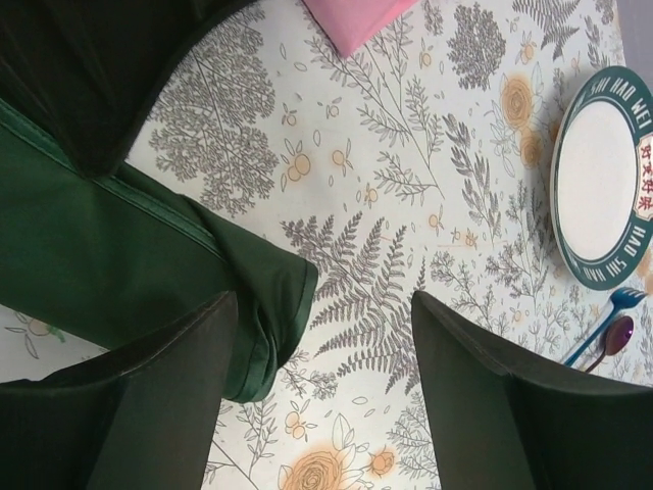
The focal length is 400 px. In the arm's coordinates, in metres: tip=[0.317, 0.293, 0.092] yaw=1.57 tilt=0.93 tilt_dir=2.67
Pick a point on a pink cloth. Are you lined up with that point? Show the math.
Pink cloth: at (350, 20)
Spot straight below the gripper: (268, 281)
Offset right in the image ~ 0.051 m
Offset up in the image ~ 0.136 m
Image right, in the arm's axes = (cos(yaw), sin(yaw)) = (cos(1.57), sin(1.57)) = (0.001, 1.000)
Image up, in the arm's axes = (-sin(yaw), cos(yaw)) = (-1.000, 0.001)
Move = offset right * image right + offset up * image up = 0.051 * (0.001, 1.000) + 0.136 * (-1.000, 0.001) = (-0.136, 0.051) m
Goal = tip + move = (0.317, 0.293) + (-0.136, 0.051) = (0.181, 0.344) m
Distance to move = sqrt((-0.136)**2 + 0.051**2) = 0.145 m
Lined up (within 0.02 m)? 0.145 >= 0.02, so no
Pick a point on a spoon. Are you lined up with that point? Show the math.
Spoon: at (619, 331)
Spot straight below the gripper: (268, 281)
Offset right in the image ~ 0.412 m
Offset up in the image ~ -0.092 m
Image right, in the arm's axes = (cos(yaw), sin(yaw)) = (cos(1.57), sin(1.57)) = (0.001, 1.000)
Image up, in the arm's axes = (-sin(yaw), cos(yaw)) = (-1.000, 0.001)
Move = offset right * image right + offset up * image up = 0.412 * (0.001, 1.000) + (-0.092) * (-1.000, 0.001) = (0.092, 0.412) m
Goal = tip + move = (0.317, 0.293) + (0.092, 0.412) = (0.409, 0.705) m
Distance to move = sqrt(0.092**2 + 0.412**2) = 0.422 m
Lined up (within 0.02 m)? 0.422 >= 0.02, so no
